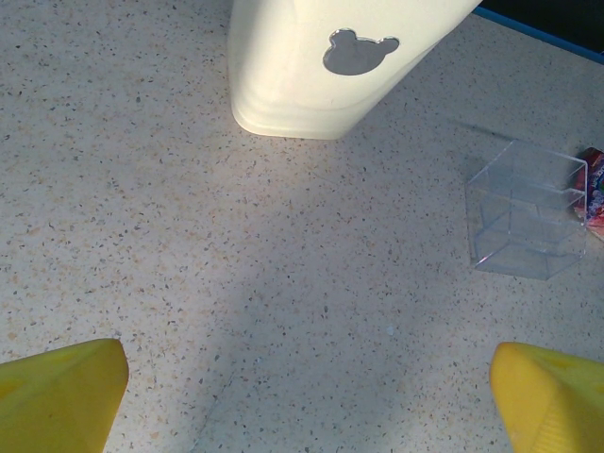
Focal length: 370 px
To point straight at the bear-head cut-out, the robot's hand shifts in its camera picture up.
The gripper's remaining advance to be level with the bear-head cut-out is 7.5in.
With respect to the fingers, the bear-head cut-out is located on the right.
